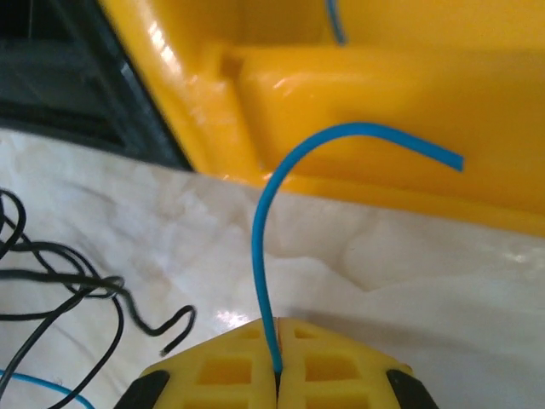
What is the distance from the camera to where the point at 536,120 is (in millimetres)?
38

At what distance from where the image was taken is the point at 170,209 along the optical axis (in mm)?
111

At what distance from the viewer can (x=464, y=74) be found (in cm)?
3.8

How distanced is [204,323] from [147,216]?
0.041 m

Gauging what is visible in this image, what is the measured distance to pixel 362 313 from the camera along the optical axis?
0.290 ft

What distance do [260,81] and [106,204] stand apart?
0.323 ft

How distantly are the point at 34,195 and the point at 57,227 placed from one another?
0.019m

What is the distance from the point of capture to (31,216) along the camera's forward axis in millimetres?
141

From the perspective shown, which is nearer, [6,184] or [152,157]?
[152,157]

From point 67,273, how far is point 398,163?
0.431ft

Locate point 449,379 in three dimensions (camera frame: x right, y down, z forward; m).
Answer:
(0.043, 0.042, 0.081)

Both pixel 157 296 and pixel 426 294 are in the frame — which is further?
pixel 157 296

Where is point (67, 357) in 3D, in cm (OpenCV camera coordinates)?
(-8.4, 6.1, 13.5)

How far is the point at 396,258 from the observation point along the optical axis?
0.277 ft

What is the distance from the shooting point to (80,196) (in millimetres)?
128

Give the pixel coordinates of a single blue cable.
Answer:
(258, 247)

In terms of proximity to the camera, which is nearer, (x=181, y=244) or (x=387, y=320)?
(x=387, y=320)

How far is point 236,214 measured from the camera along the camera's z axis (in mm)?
102
